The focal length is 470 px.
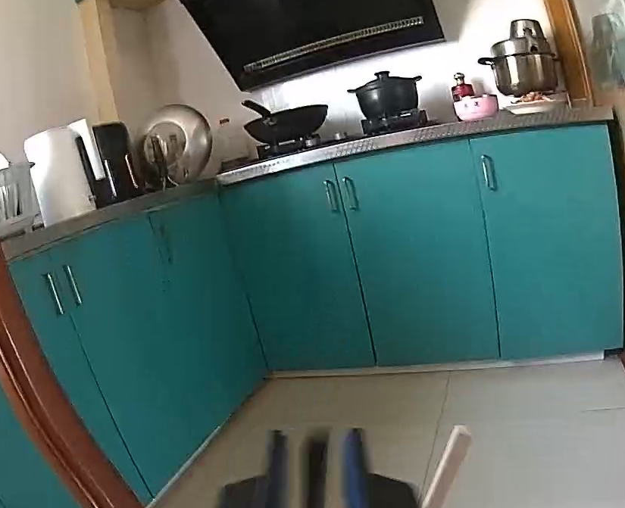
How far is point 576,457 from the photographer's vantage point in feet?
3.02

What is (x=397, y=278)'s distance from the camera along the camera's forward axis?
1.46m

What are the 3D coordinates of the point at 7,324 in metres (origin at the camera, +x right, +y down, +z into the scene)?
(-0.217, 0.042, 0.278)

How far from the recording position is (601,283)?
1218mm

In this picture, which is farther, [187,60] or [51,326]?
[187,60]

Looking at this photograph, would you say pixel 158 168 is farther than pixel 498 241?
Yes

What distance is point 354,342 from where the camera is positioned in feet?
5.18

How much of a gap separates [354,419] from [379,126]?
987 millimetres

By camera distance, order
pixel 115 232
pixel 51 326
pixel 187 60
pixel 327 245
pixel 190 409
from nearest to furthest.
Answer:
pixel 51 326 < pixel 115 232 < pixel 190 409 < pixel 327 245 < pixel 187 60

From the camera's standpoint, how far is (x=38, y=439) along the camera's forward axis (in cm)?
27.9

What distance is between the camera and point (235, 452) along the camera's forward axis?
128.6cm

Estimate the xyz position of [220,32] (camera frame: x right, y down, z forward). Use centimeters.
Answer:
(-37.2, -91.9, 173.3)

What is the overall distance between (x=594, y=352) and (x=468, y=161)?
727mm

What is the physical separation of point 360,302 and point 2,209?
110.5 centimetres

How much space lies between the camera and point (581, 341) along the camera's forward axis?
1285 mm

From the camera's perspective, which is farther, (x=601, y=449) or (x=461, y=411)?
(x=461, y=411)

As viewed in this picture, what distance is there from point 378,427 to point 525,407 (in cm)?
43.6

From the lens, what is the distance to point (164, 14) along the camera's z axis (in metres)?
2.04

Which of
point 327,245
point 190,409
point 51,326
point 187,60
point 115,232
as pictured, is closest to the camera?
point 51,326

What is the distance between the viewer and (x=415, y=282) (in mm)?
1440

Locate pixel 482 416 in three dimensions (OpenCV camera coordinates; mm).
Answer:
(482, 447, 1196)

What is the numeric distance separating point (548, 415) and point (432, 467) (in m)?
0.37

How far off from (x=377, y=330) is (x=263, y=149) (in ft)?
2.61
